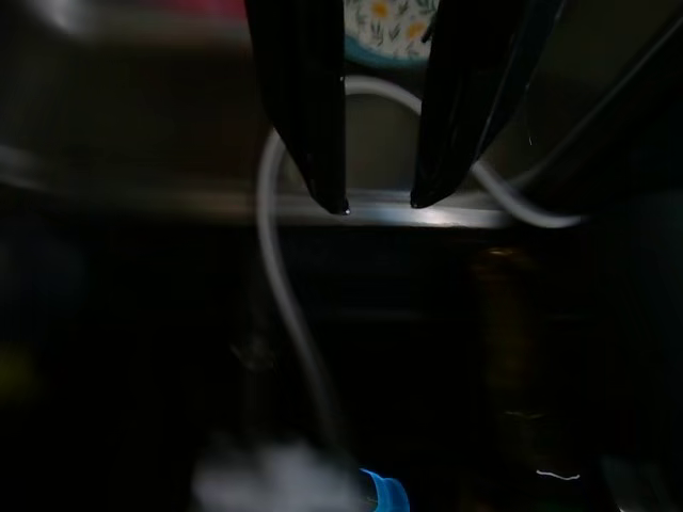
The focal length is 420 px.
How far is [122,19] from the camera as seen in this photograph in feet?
1.327

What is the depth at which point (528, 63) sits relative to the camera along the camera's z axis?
0.218ft

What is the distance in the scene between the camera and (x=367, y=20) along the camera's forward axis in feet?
1.341

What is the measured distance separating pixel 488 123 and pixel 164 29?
445 millimetres

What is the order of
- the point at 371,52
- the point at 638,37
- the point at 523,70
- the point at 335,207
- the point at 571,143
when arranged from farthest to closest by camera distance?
the point at 371,52 → the point at 571,143 → the point at 638,37 → the point at 335,207 → the point at 523,70

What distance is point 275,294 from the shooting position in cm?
39.0

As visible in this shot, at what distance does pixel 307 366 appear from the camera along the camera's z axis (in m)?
0.367

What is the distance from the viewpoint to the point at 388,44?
1.442ft

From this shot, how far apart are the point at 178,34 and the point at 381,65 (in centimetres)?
20.9

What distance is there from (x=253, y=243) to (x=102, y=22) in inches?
10.09

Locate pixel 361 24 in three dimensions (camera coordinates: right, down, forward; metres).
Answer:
(0.018, -0.235, 0.410)

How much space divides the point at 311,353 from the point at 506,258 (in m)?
0.241

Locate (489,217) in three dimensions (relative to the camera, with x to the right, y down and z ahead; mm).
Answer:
(150, -48, 432)

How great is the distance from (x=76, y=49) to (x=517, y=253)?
1.600ft

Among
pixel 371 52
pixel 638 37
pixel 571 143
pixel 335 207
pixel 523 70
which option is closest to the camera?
pixel 523 70

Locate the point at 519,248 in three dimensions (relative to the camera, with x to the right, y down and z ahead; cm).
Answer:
(19.2, -1.7, 46.0)

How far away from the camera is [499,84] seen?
0.069 metres

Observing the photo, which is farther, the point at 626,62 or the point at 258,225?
the point at 258,225

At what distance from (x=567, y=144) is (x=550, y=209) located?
68 millimetres

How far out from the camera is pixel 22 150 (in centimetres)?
35.2

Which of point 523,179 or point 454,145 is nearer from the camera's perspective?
point 454,145

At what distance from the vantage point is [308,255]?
0.454 meters

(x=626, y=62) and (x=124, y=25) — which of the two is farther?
(x=124, y=25)
